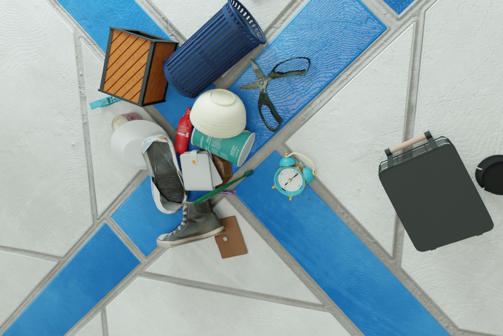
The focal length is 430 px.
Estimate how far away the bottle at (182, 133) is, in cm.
122.6
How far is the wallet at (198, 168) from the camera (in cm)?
120.6
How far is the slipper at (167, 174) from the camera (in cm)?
125.2
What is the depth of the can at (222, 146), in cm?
115.5
